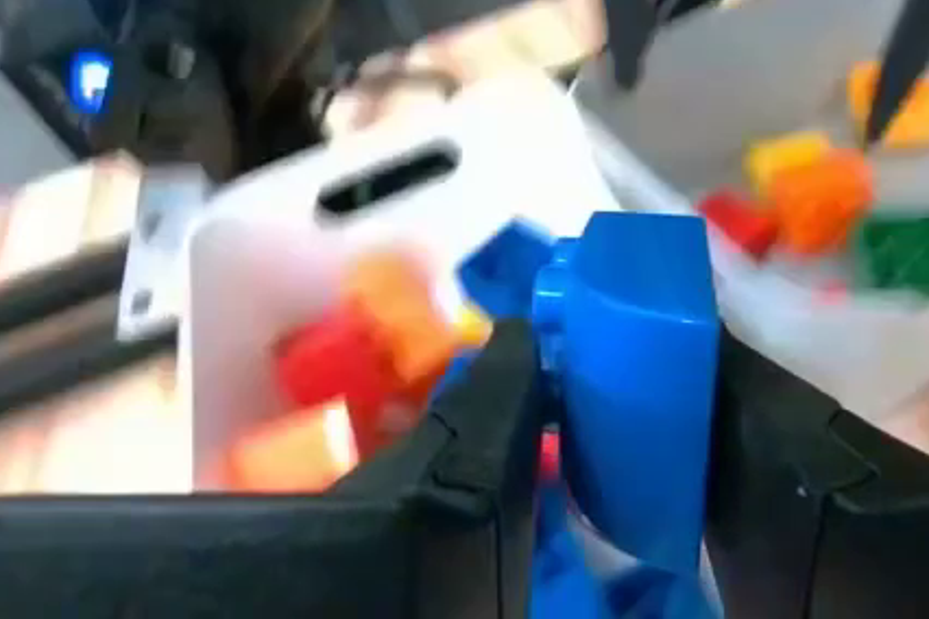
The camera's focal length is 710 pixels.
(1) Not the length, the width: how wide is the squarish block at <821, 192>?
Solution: about 3.4cm
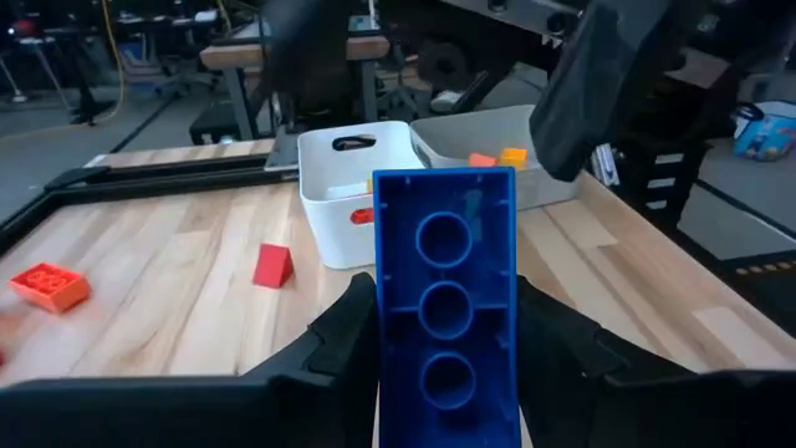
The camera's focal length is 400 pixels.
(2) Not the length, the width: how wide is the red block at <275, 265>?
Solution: about 3.4cm
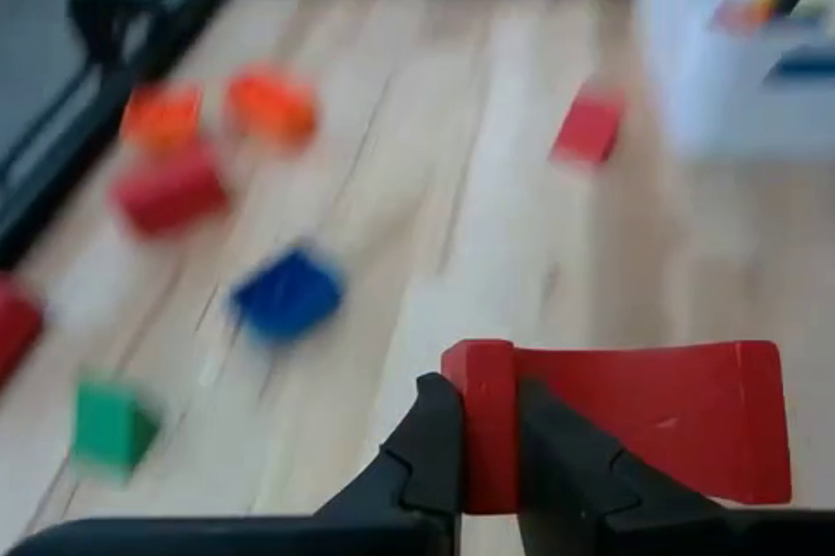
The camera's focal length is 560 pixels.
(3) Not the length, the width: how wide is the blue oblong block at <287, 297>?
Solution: about 4.5cm
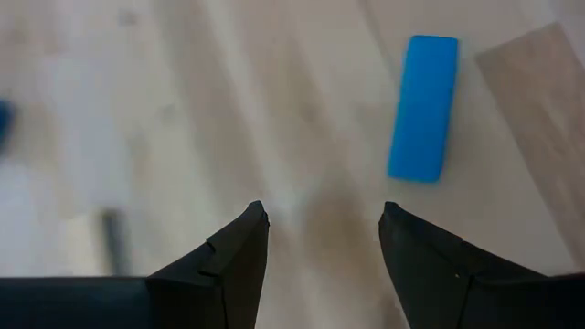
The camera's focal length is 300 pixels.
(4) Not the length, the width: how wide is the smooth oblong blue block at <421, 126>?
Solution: about 2.6cm
